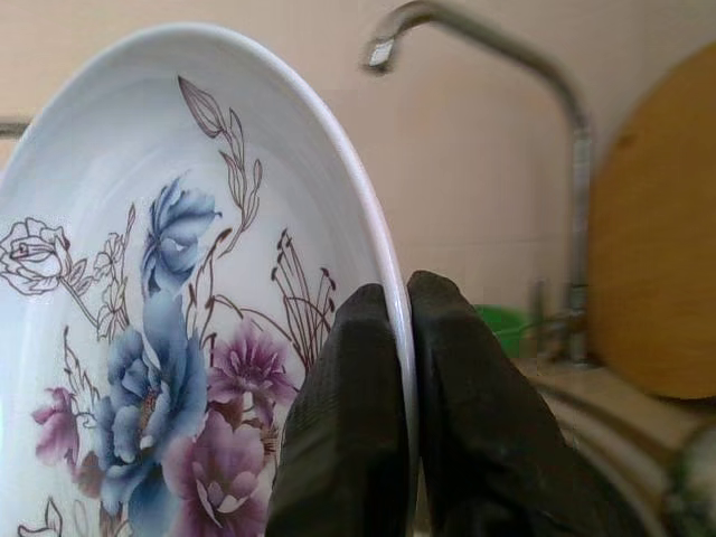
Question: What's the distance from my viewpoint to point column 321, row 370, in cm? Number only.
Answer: 6.7

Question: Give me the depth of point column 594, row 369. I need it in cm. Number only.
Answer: 43.3

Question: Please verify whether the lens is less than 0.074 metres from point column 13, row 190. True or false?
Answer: False.

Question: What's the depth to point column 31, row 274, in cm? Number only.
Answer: 17.1

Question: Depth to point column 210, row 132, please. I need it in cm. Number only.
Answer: 13.8

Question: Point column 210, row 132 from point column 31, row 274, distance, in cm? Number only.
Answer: 9.6

